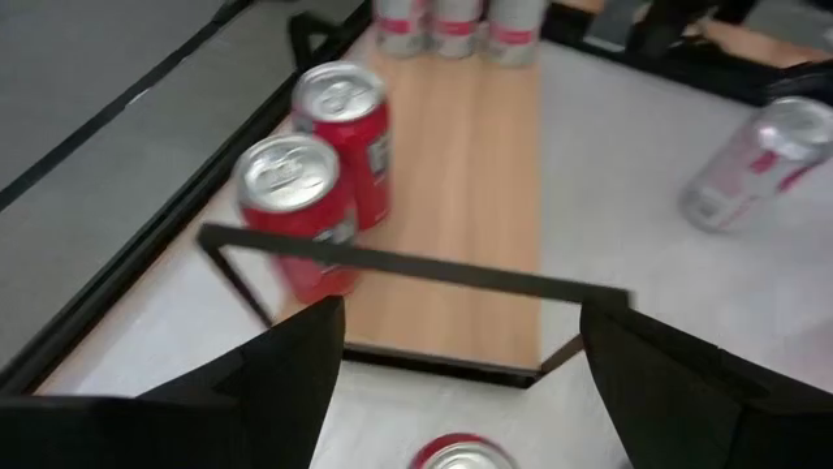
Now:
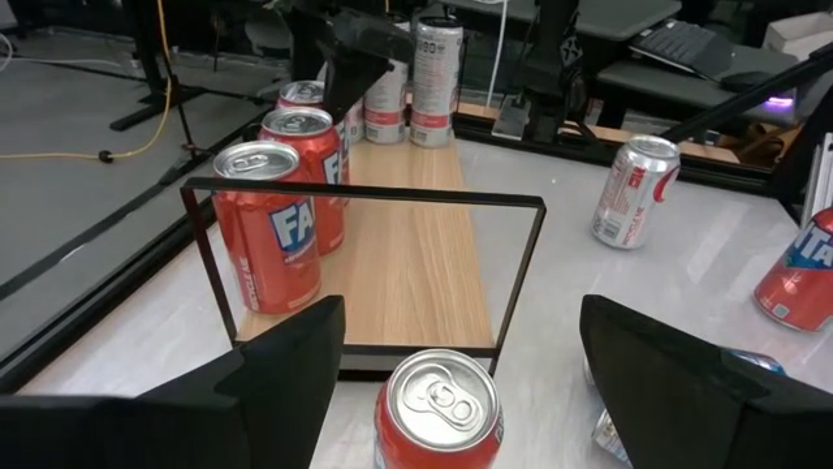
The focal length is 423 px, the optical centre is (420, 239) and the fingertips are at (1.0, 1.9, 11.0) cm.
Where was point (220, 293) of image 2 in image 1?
[242, 285]
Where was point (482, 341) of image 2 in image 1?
[527, 363]
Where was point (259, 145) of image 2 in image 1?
[291, 139]
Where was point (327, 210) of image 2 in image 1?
[371, 192]
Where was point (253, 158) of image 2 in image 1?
[283, 164]
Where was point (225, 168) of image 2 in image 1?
[254, 184]
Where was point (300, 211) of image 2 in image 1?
[335, 231]
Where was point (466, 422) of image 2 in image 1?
out of view
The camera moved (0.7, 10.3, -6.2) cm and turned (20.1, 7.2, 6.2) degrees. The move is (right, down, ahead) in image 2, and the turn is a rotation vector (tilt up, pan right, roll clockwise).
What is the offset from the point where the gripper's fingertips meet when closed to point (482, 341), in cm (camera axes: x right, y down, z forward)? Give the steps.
In image 1: (527, 363)
Lens distortion: small
With the camera's turn undone = (527, 363) rotated by (-20.1, -7.2, -6.2) degrees = (509, 532)
Disparity in y = 532 − 341 = 191 px
Pixels from centre = 532 − 239 = 293 px
Depth = (focal length × move down − pixels from centre × move ahead) / disparity = (423 × 10.3 − 293 × (-6.2)) / 191 = (4356.9 − (-1816.6)) / 191 = 6173.5 / 191 = 32.3 cm
Right of the camera = (x − centre x) × depth / focal length = (482 − 420) × 32.3 / 423 = 4.7 cm
Down from the camera = (y − centre y) × depth / focal length = (341 − 239) × 32.3 / 423 = 7.8 cm
From the fingertips = (right, down, depth) − fingertips = (4.7, 7.8, 32.3) − (1.0, 1.9, 11.0) = (3.7, 5.9, 21.3) cm
If I closed now, would that point be between the fingertips? no
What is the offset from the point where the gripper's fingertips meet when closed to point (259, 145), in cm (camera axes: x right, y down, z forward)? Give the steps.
In image 1: (291, 139)
Lens distortion: small
With the camera's turn undone = (291, 139) rotated by (-20.1, -7.2, -6.2) degrees = (230, 306)
Disparity in y = 306 − 145 = 161 px
Pixels from centre = 306 − 239 = 67 px
Depth = (focal length × move down − pixels from centre × move ahead) / disparity = (423 × 10.3 − 67 × (-6.2)) / 161 = (4356.9 − (-415.4)) / 161 = 4772.3 / 161 = 29.6 cm
Right of the camera = (x − centre x) × depth / focal length = (259 − 420) × 29.6 / 423 = -11.3 cm
Down from the camera = (y − centre y) × depth / focal length = (145 − 239) × 29.6 / 423 = -6.6 cm
From the fingertips = (right, down, depth) − fingertips = (-11.3, -6.6, 29.6) − (1.0, 1.9, 11.0) = (-12.3, -8.5, 18.6) cm
If I closed now, would that point be between the fingertips? no
